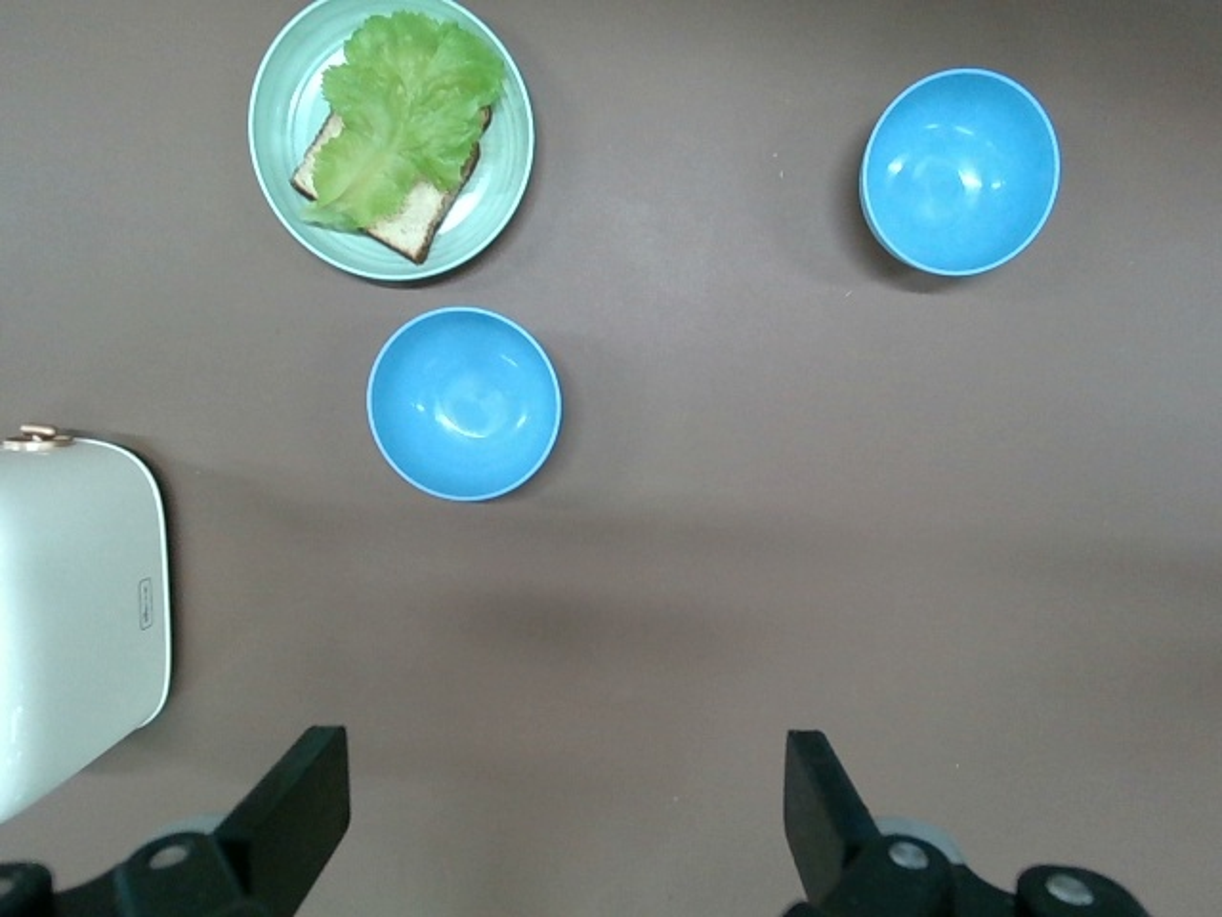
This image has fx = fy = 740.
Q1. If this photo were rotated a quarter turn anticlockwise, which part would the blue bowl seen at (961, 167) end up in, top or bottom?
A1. Top.

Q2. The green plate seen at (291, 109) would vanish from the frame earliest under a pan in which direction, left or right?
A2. Right.

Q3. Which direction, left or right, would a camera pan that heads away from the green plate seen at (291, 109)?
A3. Right.

